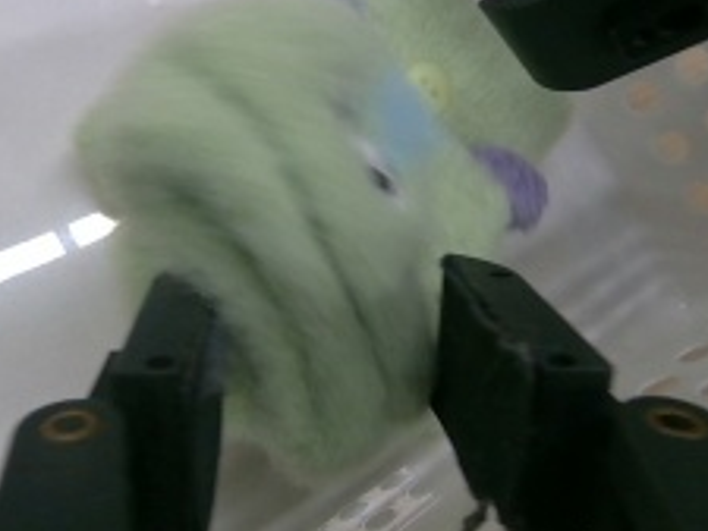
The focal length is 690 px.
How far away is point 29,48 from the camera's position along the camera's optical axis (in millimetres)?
146

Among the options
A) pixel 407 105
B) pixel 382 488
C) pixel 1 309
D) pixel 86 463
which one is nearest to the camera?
pixel 86 463

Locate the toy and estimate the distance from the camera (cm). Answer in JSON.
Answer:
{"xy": [306, 180], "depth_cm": 8.5}

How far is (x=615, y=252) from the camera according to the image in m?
0.20

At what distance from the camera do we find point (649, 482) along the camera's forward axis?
0.06m

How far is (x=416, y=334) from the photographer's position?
0.301 feet

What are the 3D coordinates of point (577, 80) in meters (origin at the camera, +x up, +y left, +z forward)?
(0.031, -0.037, 0.118)

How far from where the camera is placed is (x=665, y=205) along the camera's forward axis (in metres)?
0.21

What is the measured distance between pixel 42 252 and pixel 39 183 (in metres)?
0.01

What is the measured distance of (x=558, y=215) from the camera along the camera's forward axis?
0.20 meters

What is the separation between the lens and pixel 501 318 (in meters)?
0.08

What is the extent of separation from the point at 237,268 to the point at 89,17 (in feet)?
0.34

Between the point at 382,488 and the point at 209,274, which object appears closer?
the point at 209,274

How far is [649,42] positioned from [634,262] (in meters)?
0.09

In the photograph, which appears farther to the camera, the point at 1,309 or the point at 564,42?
the point at 1,309

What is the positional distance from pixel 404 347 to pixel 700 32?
0.244ft

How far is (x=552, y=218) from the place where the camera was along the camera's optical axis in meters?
0.19

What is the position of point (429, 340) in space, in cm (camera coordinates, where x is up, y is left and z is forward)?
(-1.0, -1.0, 9.4)
